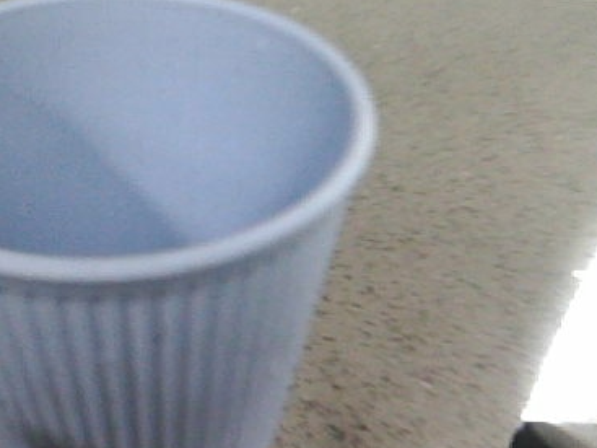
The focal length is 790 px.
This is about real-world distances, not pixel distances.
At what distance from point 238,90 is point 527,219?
0.164 meters

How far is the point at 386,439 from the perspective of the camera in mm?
212

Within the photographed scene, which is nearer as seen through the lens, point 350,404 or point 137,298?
point 137,298

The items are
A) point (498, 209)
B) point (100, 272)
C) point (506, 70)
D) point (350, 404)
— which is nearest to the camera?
point (100, 272)

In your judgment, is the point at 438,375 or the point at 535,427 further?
the point at 438,375

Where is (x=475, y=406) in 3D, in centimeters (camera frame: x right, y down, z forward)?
(4.9, 5.1, 22.4)

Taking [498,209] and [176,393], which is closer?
[176,393]

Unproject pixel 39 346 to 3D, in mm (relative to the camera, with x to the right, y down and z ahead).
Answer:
(-36, 17, 109)

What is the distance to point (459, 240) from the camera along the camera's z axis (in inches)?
11.07

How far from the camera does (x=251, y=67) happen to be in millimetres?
159

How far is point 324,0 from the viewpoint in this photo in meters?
0.418

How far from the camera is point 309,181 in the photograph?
0.146m

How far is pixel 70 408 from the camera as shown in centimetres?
12.0

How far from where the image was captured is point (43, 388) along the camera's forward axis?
0.117 meters

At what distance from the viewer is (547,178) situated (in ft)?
1.032

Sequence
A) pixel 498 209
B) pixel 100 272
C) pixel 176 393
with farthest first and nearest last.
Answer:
pixel 498 209 > pixel 176 393 > pixel 100 272

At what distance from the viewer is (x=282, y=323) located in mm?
126

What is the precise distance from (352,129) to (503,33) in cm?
29.8

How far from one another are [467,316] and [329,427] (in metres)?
0.064

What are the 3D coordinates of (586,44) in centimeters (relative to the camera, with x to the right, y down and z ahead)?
(13.6, -8.4, 39.8)

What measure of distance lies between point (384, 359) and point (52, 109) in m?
0.123

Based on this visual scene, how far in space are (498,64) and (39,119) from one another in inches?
10.57

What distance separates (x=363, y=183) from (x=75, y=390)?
0.651ft
